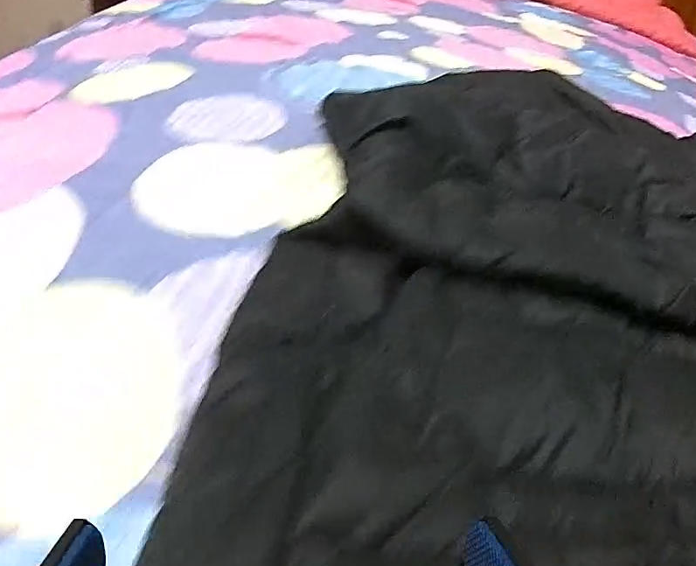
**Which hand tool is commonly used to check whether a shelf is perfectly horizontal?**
A spirit level

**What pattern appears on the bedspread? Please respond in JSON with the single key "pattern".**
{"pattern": "multicoloured round spots"}

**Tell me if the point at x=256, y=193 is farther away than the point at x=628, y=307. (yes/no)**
Yes

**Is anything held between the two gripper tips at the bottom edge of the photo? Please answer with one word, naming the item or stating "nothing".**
Nothing

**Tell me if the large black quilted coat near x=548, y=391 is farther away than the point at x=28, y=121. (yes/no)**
No

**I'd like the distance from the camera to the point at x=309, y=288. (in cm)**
19.3 centimetres from the camera.

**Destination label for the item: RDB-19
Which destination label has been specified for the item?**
RDB-19

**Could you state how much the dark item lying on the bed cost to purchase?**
Cannot tell from the photo

